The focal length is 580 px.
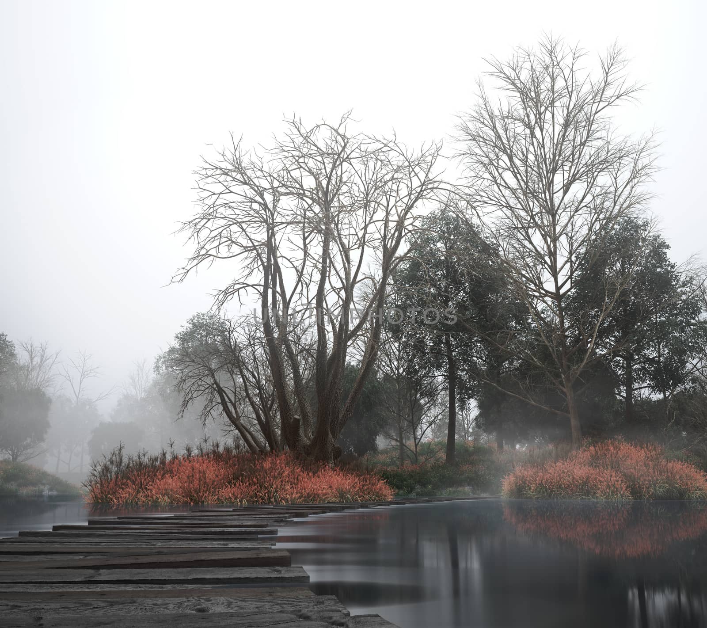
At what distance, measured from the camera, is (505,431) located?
23.1m

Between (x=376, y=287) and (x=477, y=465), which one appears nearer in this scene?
(x=376, y=287)

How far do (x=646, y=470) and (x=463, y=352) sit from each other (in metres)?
9.29

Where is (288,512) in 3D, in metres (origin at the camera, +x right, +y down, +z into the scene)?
(-0.74, 2.26, 6.57)

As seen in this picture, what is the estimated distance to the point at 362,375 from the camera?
523 inches

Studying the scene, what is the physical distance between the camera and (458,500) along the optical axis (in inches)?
479

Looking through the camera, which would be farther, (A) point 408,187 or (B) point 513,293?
(B) point 513,293

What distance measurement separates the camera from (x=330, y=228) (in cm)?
1223

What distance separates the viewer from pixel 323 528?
5469mm

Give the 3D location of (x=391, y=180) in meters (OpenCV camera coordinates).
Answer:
(0.86, -3.00, 12.95)

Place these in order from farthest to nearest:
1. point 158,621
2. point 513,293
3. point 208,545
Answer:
1. point 513,293
2. point 208,545
3. point 158,621

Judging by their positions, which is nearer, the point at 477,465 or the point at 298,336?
the point at 298,336

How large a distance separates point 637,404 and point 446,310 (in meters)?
8.28

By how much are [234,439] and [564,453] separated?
26.4 ft

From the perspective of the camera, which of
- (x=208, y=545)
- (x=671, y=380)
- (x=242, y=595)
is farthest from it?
(x=671, y=380)

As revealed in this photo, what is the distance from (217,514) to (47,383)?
4246cm

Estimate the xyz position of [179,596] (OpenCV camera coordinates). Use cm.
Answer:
(-59, 96, 196)

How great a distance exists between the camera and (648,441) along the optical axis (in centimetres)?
1931

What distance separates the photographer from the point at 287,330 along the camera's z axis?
1259 cm

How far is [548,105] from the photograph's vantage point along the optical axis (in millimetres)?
16172

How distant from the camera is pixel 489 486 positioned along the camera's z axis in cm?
1850

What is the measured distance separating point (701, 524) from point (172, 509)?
636cm

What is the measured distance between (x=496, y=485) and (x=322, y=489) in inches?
409
